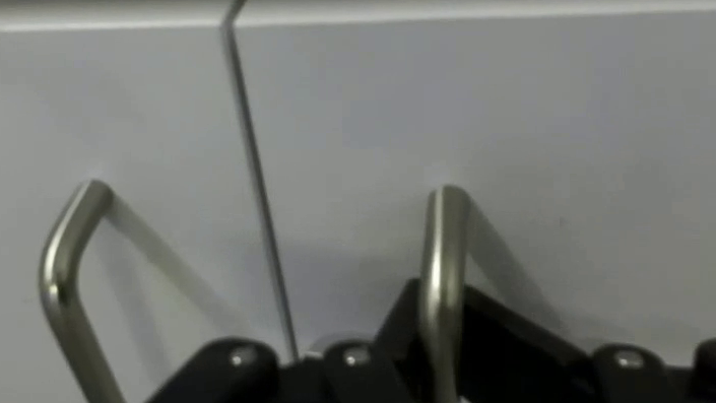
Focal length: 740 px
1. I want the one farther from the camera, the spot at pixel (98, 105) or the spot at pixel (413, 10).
The spot at pixel (98, 105)
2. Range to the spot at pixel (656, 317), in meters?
0.17 m
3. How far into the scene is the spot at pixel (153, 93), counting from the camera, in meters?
0.16 m
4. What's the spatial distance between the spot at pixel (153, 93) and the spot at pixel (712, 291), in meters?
0.13 m
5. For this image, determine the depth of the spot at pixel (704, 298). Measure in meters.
0.17 m
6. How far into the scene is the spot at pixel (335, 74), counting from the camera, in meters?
0.15 m
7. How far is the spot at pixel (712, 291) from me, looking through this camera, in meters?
0.17 m
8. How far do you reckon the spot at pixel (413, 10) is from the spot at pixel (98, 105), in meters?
0.07 m
